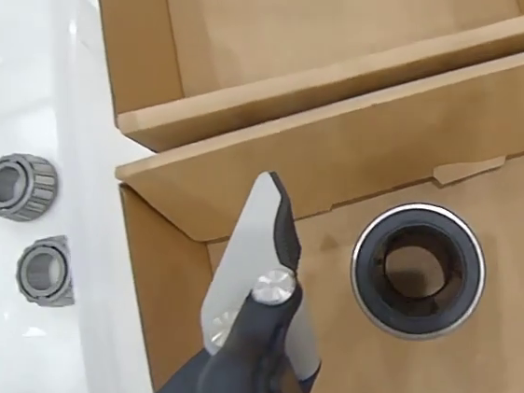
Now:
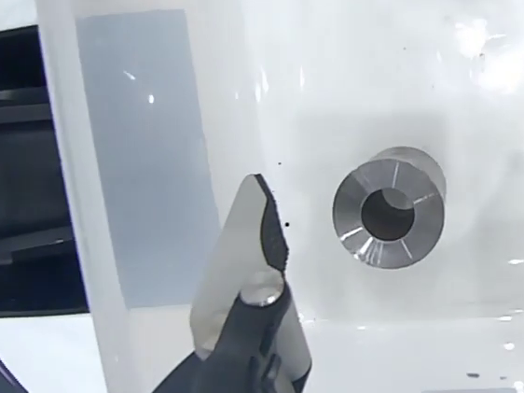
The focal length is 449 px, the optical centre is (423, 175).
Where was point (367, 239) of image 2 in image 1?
out of view
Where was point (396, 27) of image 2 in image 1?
[23, 347]
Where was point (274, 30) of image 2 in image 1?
out of view
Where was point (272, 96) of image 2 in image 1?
out of view
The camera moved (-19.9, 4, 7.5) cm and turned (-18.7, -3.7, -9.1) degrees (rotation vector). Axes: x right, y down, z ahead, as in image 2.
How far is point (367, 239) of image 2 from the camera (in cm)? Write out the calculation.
In image 1: out of view, so can't triangulate
Estimated depth ≈ 15.0 cm
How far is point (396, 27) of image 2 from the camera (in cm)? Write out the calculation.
In image 1: (23, 347)
Lens distortion: too large to triangulate
Estimated depth ≈ 18.7 cm
